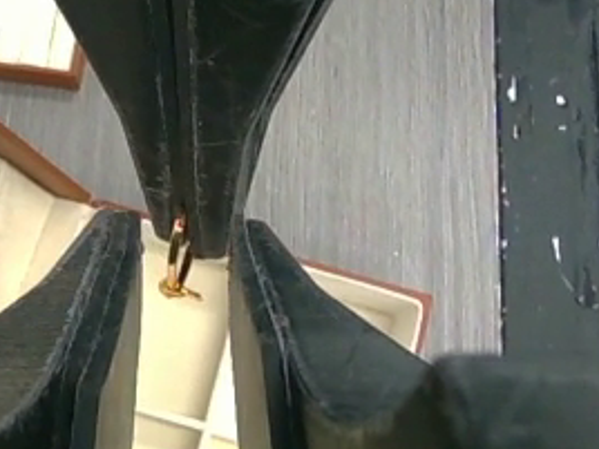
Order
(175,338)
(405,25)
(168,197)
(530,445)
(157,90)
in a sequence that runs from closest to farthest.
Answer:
(530,445) < (157,90) < (168,197) < (175,338) < (405,25)

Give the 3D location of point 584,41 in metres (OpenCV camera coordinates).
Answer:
(0.171, -0.111, 0.540)

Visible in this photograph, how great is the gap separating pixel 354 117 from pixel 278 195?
65 millimetres

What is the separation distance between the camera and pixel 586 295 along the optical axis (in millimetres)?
509

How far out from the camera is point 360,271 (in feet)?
1.627

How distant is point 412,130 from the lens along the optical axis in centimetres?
51.6

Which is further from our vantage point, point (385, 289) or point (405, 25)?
point (405, 25)

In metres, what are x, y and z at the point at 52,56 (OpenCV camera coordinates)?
(-0.138, -0.094, 0.475)

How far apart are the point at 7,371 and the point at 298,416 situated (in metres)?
0.029

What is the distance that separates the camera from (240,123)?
132 millimetres

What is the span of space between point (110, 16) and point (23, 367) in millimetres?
54

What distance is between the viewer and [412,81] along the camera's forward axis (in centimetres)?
52.2

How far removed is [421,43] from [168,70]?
0.421 m

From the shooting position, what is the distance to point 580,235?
516 mm

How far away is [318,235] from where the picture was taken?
497 millimetres

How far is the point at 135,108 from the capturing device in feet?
0.438

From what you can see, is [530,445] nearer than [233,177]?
Yes

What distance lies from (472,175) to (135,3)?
0.421 m

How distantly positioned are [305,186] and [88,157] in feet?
0.406

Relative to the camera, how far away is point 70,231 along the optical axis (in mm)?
418

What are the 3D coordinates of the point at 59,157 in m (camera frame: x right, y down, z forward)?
(-0.136, -0.038, 0.485)

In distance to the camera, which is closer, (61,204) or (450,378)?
(450,378)

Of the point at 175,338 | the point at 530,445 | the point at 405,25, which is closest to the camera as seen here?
the point at 530,445
